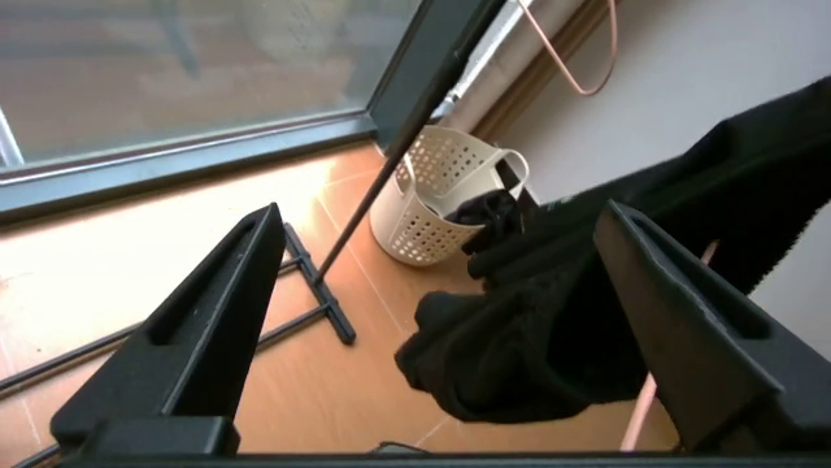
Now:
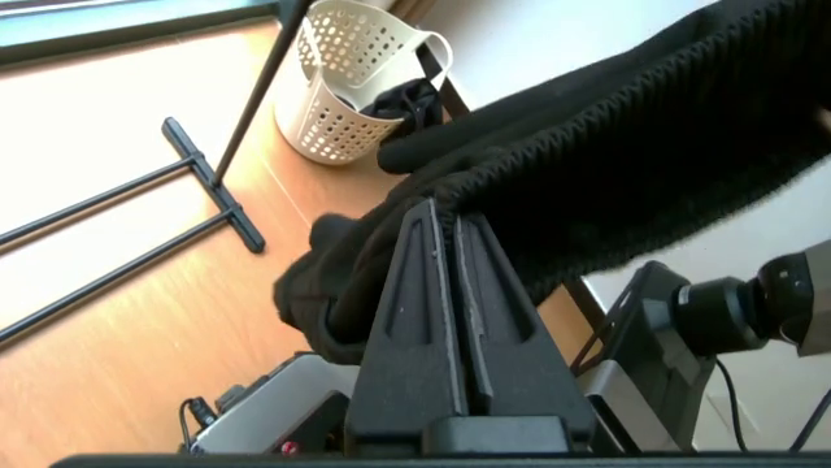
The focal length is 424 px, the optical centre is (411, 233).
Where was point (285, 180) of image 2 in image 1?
[375, 278]
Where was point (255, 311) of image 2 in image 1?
[342, 401]
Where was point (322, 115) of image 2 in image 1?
[413, 222]
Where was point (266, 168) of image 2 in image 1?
[360, 267]
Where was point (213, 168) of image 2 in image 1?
[317, 266]
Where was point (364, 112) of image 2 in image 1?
[448, 219]
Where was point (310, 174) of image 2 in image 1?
[398, 274]
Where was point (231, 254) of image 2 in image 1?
[326, 344]
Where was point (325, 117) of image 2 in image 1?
[415, 224]
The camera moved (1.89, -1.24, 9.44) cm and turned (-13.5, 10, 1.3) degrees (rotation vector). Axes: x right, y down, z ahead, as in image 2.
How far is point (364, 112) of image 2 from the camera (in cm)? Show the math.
Same point in image 1: (448, 219)
Lens distortion: small
Without the rotation = (448, 219) rotated by (13.5, -10, -1.3) degrees = (372, 116)
Shift in x = 372 - 364 = 8 px, too small to triangulate
Depth ~ 140.6 cm
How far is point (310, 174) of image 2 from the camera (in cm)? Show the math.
Same point in image 1: (398, 274)
Lens distortion: small
Without the rotation = (398, 274) rotated by (13.5, -10, -1.3) degrees = (322, 174)
Shift in x = 322 - 310 = 12 px
Pixels from centre = 322 - 411 = -89 px
Depth = (focal length * move right - pixels from centre * move ahead) / shift = (424 * 1.89 - (-89) * 9.44) / 12 = (801.36 - (-840.16)) / 12 = 1641.52 / 12 = 136.8 cm
